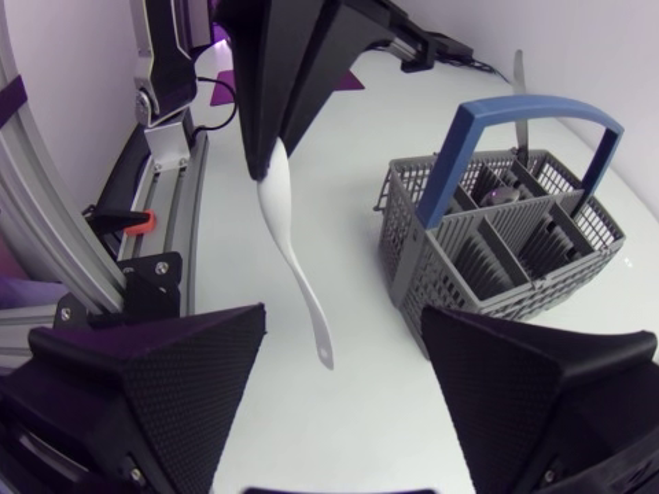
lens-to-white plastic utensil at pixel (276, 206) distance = 12 centimeters.
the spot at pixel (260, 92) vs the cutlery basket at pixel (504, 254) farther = The cutlery basket at pixel (504, 254).
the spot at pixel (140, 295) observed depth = 21 centimeters.
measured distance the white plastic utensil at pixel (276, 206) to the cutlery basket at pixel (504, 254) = 18 centimeters.
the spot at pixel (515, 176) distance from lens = 29 centimeters.
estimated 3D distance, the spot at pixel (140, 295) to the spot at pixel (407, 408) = 24 centimeters.
